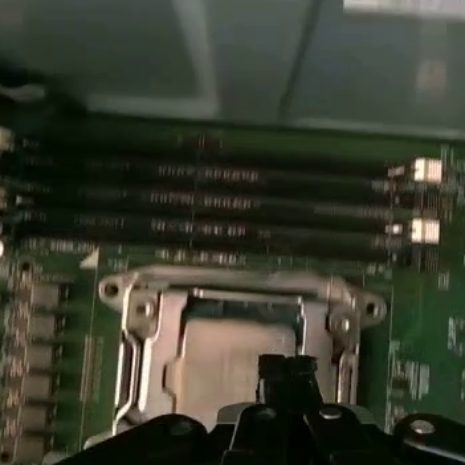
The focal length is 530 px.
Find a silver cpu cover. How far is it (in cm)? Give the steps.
Location: (198, 326)
Edges: (119, 349), (357, 339)
Apparent size = sqrt((357 - 119)^2 + (349 - 339)^2) = 238 px
Actual size: about 8.2 cm
Depth = focal length * actual size / apparent size = 530 * 8.2 / 238 = 18.3 cm
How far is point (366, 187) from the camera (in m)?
0.191
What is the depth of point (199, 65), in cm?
13.9
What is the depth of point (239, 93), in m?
0.159
